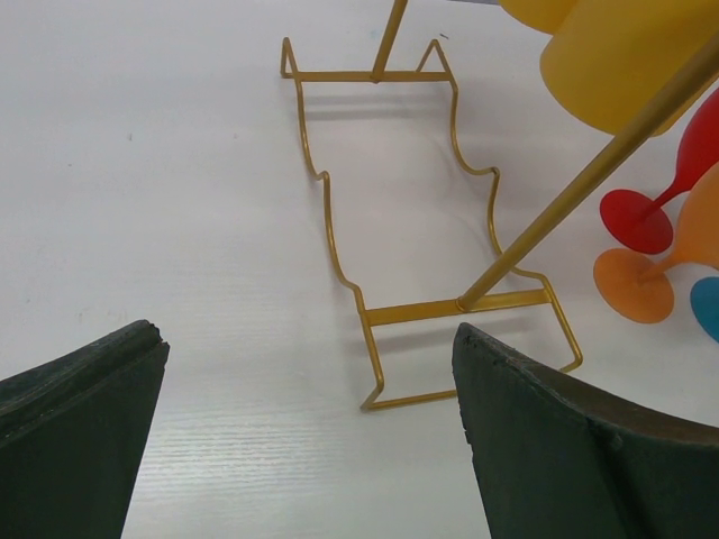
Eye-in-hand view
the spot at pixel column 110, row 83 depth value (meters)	0.436
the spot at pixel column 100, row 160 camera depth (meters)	0.395
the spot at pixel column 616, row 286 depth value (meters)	0.449
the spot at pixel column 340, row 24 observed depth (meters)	0.549
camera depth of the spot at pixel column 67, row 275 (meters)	0.342
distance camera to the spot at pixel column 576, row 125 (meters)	0.545
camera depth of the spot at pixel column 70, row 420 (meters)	0.091
